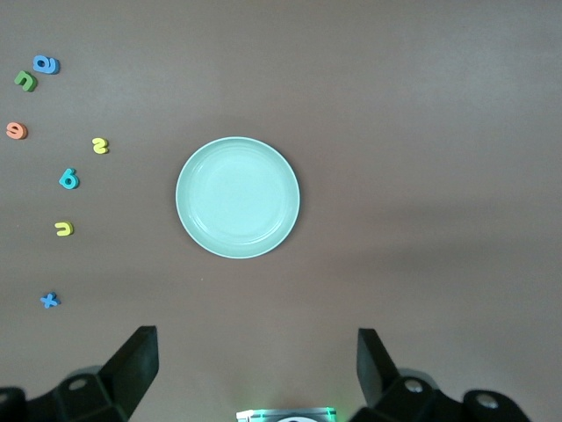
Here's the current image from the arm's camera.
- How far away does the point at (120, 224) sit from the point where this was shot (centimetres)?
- Roughly 58.1 centimetres
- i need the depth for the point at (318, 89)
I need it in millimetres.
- Roughly 531 millimetres
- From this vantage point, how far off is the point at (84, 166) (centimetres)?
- Roughly 55.8 centimetres
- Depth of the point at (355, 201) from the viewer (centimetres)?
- Roughly 57.0 centimetres
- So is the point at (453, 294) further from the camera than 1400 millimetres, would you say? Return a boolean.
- False
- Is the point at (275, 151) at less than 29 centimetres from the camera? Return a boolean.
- False
